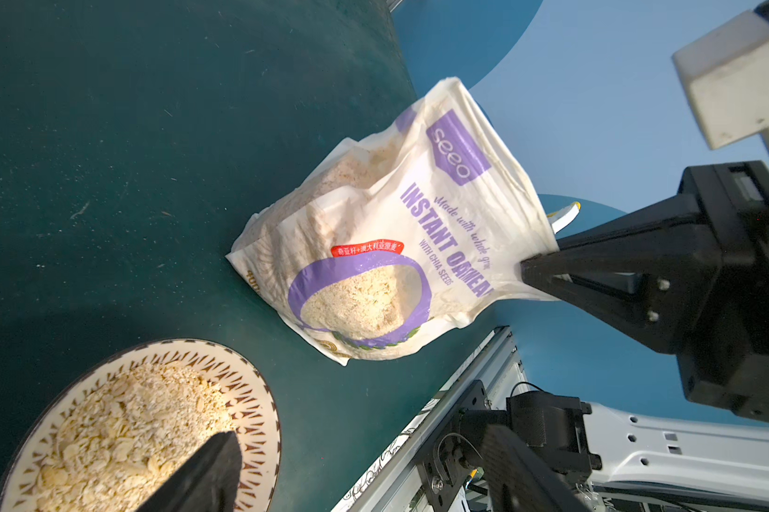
<question>How far from the camera would you say the bag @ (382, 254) is in inches? Tell me briefly.</question>
<answer>6.8 in.</answer>
<question>How far from the camera would you say the patterned bowl @ (223, 367) is in inches? Tell me briefly.</question>
<answer>7.0 in.</answer>
<question>Relative to my gripper, is the bag on the left or the right? Tell me briefly.</question>
<answer>Right!</answer>
<question>Tell me whether the bag is above or below the gripper axis in the wrist view, and how far. Give it in inches. Tell me briefly.</question>
<answer>Target offset 0.4 in up.</answer>
<question>gripper has to go left to reach the patterned bowl @ (223, 367)? True or false?</question>
<answer>True</answer>
